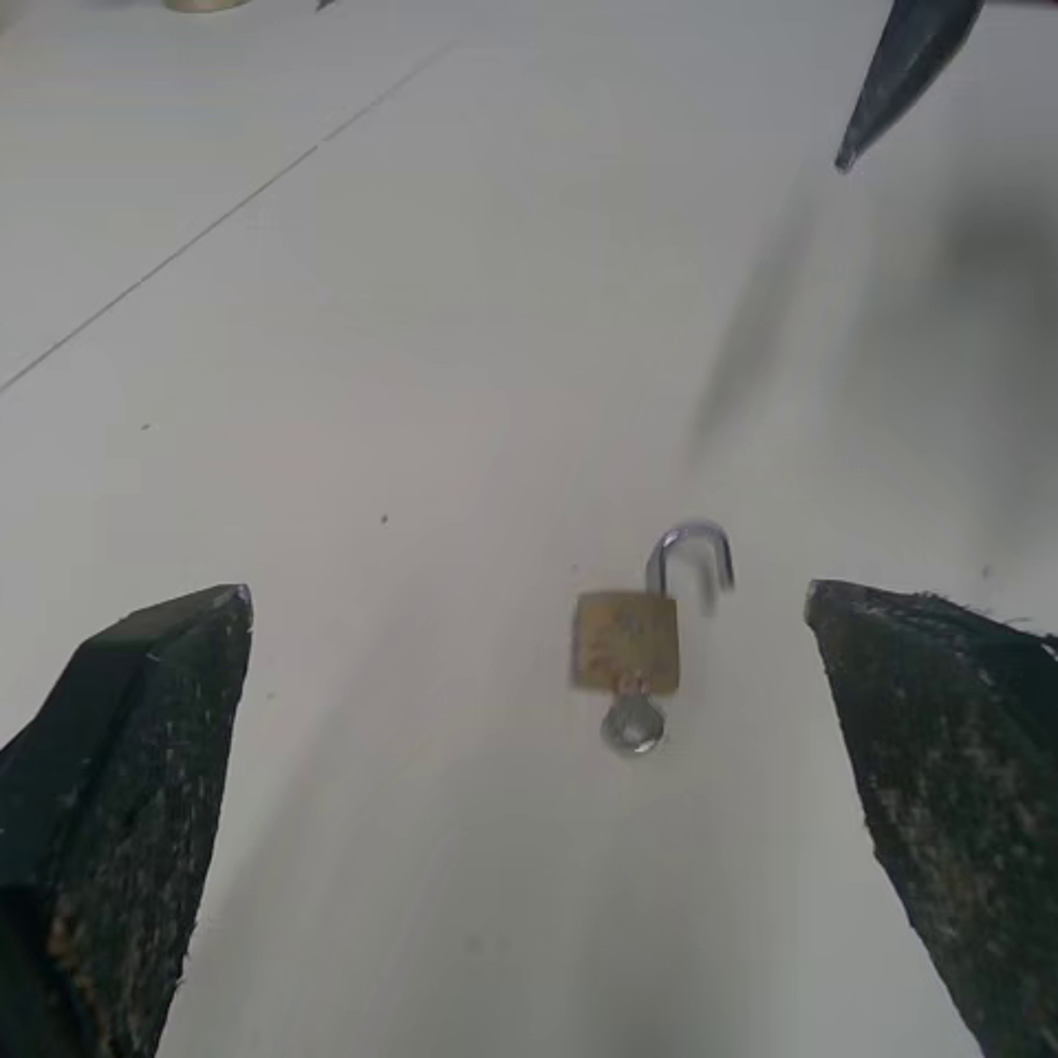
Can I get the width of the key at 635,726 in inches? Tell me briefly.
The key at 635,726 measures 0.5 inches across.
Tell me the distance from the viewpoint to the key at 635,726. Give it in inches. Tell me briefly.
The range from the camera to the key at 635,726 is 7.6 inches.
